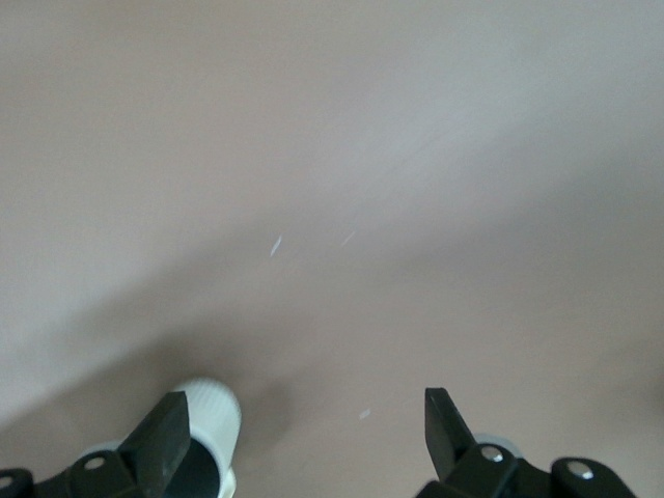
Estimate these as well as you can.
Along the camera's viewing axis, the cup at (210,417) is 32 centimeters out.
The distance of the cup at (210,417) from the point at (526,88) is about 42 centimeters.
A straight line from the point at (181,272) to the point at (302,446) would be 21 centimeters long.
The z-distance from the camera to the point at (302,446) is 39 centimeters.
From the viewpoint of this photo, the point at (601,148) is 40 centimeters away.
